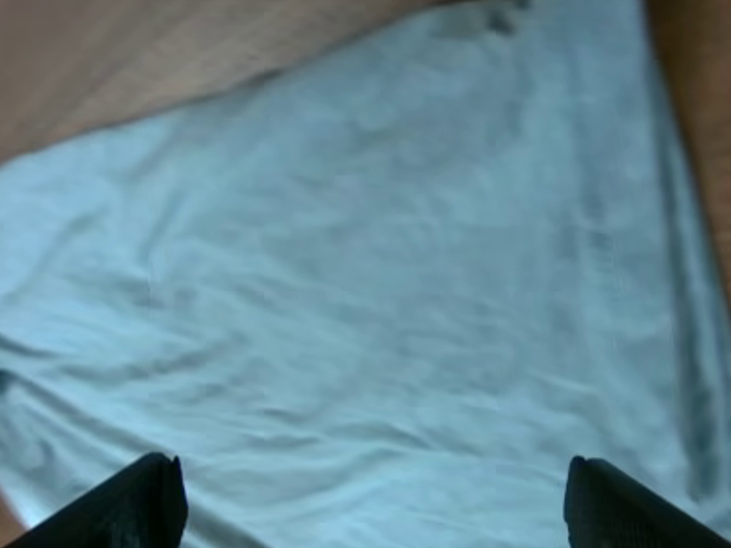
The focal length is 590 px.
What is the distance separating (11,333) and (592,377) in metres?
0.374

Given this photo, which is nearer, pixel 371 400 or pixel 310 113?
pixel 310 113

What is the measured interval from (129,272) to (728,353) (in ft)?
0.834

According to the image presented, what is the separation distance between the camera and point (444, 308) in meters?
0.202

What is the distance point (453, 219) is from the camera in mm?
185

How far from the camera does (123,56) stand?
22.7 cm

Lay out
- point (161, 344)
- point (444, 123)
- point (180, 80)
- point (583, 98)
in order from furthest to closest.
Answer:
point (161, 344)
point (180, 80)
point (444, 123)
point (583, 98)

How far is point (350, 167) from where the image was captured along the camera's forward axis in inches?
7.72

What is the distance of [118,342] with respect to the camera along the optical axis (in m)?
0.327

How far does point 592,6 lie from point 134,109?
0.177 m

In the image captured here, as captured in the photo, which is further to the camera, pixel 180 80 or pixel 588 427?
pixel 180 80

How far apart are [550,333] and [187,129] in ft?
0.504

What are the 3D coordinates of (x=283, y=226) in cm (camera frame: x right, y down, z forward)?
(-3.1, -1.8, 22.4)

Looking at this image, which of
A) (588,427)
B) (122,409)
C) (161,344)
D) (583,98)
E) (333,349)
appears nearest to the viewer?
(583,98)

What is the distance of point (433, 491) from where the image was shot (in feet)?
0.812

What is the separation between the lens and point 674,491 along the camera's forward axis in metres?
0.188

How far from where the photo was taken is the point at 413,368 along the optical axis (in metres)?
0.222

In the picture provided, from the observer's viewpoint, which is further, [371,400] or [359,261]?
[371,400]

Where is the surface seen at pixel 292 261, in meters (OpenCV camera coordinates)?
(-0.028, -0.005, 0.230)

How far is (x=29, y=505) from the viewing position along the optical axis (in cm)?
54.7

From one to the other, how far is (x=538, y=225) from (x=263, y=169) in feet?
0.334

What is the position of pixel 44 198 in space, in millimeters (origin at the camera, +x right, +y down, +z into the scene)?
(-164, -39, 300)

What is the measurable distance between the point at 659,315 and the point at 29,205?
303 mm
